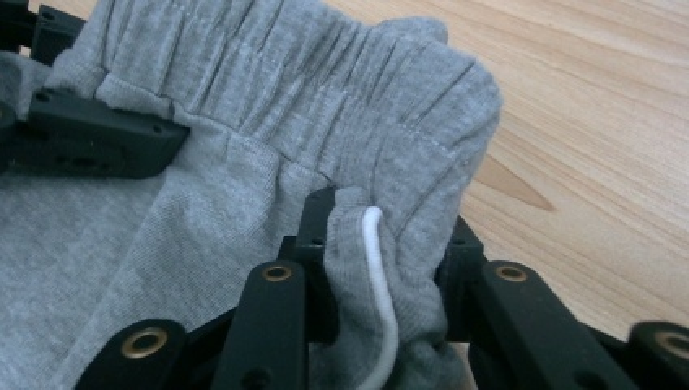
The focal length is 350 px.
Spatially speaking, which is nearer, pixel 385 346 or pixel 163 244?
pixel 385 346

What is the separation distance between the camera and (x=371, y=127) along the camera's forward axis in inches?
3.45

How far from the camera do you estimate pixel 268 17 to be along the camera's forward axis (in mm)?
90

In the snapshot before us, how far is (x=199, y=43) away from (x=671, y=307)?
153mm

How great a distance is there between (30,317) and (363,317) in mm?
87

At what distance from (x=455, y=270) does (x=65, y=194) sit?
0.109m

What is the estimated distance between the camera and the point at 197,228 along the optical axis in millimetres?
95

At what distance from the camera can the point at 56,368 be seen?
86 millimetres

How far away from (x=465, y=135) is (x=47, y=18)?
105 mm

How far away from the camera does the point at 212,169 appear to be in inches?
3.93

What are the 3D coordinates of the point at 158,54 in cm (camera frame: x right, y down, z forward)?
(-4.8, -3.6, 9.1)

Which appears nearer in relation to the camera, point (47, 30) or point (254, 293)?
point (254, 293)

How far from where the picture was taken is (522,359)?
5.1cm

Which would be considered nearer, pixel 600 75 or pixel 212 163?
pixel 212 163

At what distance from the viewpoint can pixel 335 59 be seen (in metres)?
0.089

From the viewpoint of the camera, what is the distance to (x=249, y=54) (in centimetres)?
9.3

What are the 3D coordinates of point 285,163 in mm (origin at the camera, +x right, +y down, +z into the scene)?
(-16, -9, 98)
